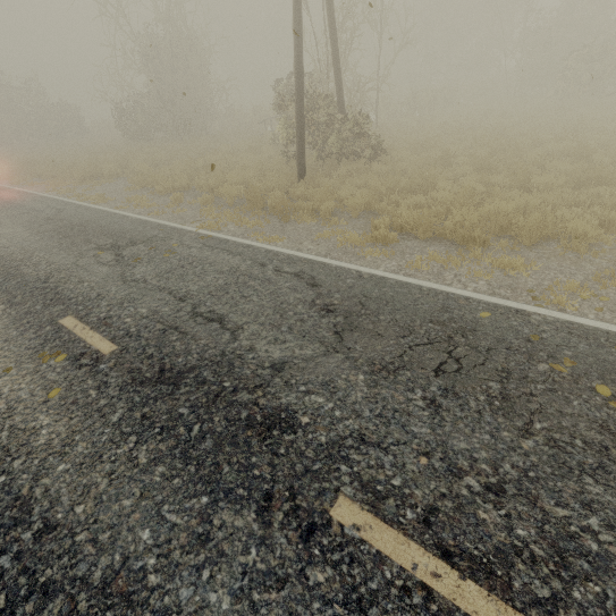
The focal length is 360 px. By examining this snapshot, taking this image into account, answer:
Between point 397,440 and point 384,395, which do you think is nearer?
point 397,440

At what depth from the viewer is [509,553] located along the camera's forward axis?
8.10 ft

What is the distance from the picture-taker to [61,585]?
8.48 feet

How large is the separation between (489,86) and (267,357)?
31.6 m

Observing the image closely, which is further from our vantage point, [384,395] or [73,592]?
[384,395]

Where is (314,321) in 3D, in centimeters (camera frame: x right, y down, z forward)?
(9, 18, 490)

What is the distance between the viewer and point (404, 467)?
303 centimetres

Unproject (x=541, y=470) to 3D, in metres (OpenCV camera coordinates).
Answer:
(1.82, 1.26, 2.91)

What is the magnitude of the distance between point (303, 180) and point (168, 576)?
391 inches

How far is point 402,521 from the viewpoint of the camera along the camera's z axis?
8.83 ft

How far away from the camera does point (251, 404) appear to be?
375 centimetres

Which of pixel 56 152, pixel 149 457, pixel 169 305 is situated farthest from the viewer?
pixel 56 152

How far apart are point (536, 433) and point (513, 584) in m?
1.26

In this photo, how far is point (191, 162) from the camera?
50.3 ft

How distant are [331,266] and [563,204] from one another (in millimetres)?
5681

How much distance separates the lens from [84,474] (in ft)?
10.8

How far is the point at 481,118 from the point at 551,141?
26.1 ft

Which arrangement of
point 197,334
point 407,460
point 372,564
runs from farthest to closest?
1. point 197,334
2. point 407,460
3. point 372,564

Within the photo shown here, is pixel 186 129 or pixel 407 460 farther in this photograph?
pixel 186 129

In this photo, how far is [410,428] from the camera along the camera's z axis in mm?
3341
